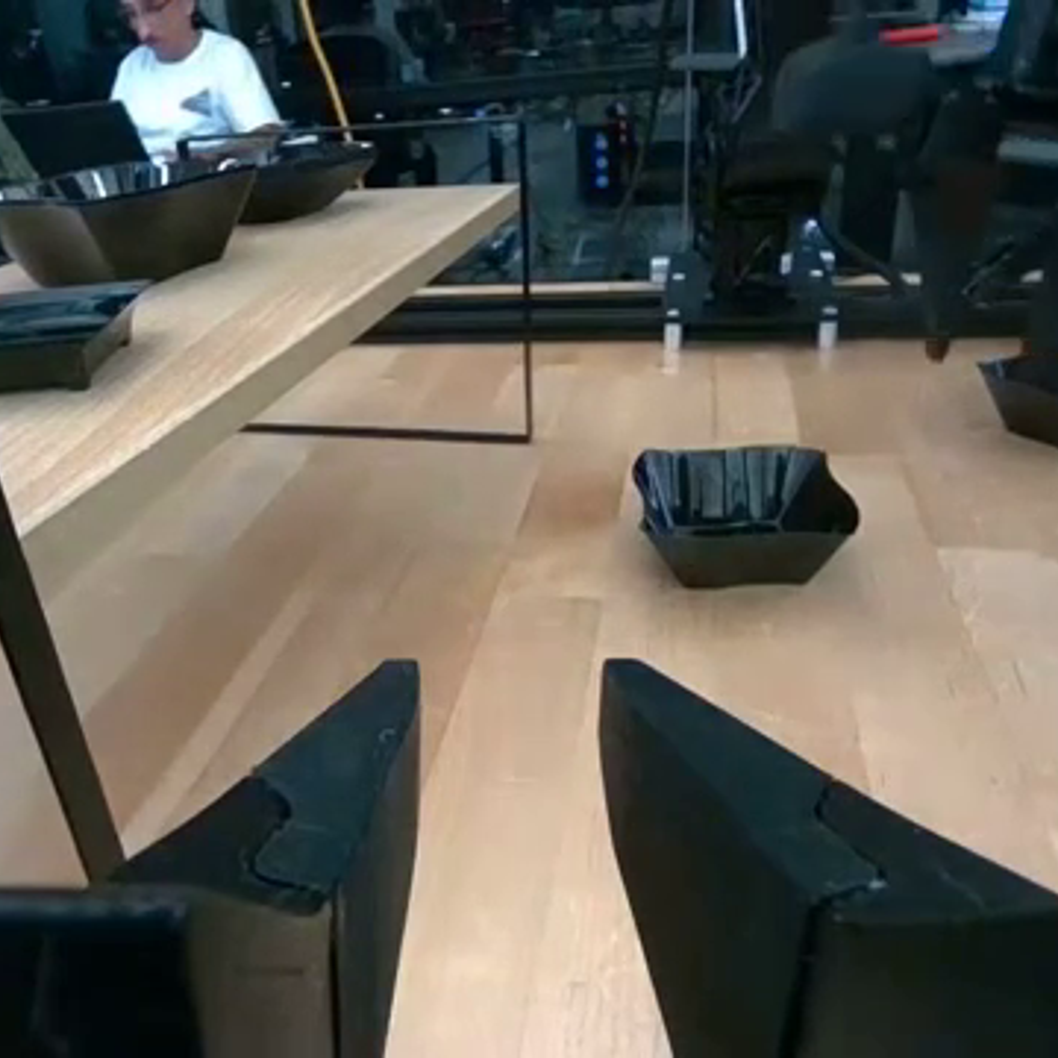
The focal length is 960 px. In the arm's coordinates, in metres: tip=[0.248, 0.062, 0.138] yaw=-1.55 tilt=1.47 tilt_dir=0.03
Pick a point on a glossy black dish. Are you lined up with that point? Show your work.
Glossy black dish: pixel (750, 512)
Spot straight below the gripper: below the picture
Offset right in the picture: about 0.121 m
Offset up in the picture: about 0.290 m
Picture right, in the arm's axes = (cos(yaw), sin(yaw)) = (cos(-1.55), sin(-1.55)) = (0.021, -1.000)
Picture up, in the arm's axes = (-sin(yaw), cos(yaw)) = (1.000, 0.021)
Move = offset right * picture right + offset up * picture up = 0.121 * (0.021, -1.000) + 0.290 * (1.000, 0.021) = (0.293, -0.115) m
New position = tip + move = (0.248, 0.062) + (0.293, -0.115) = (0.541, -0.053) m
Length of the move = sqrt(0.293^2 + (-0.115)^2) = 0.315 m
Lined up (within 0.02 m)? 0.315 >= 0.02, so no
